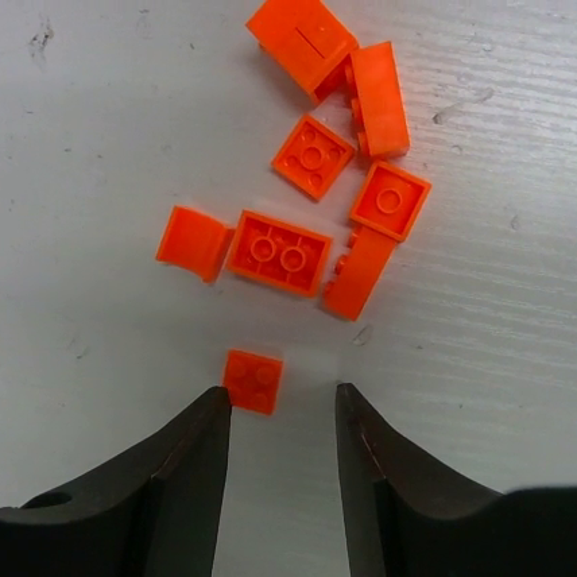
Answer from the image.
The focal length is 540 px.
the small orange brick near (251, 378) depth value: 15.5 cm
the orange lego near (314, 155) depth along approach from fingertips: 4.2 cm
